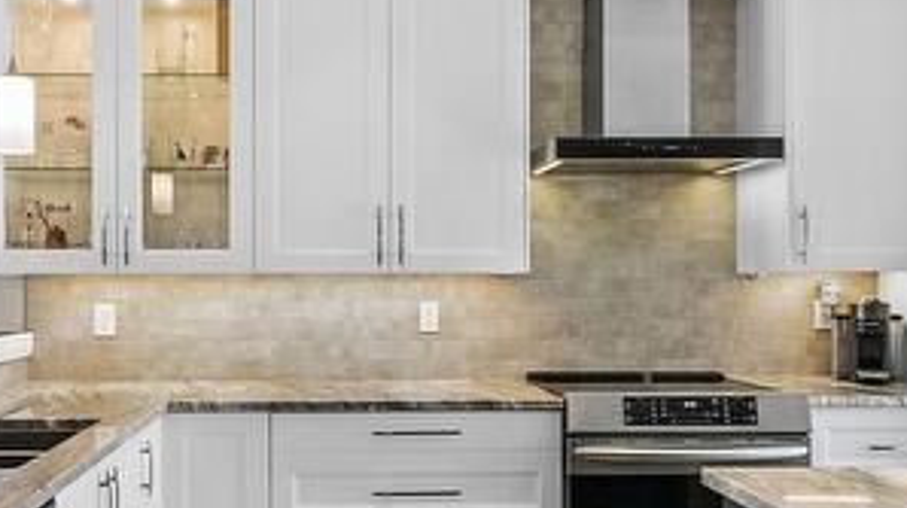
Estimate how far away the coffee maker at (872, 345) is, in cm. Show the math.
Edges: (869, 295), (869, 385)
True size ≈ 31.2 cm
Apparent size = 385 − 295 = 90 px
Focal length ≈ 1070 px
Depth = focal length × true size / apparent size = 1070 × 31.2 / 90 = 370.9 cm
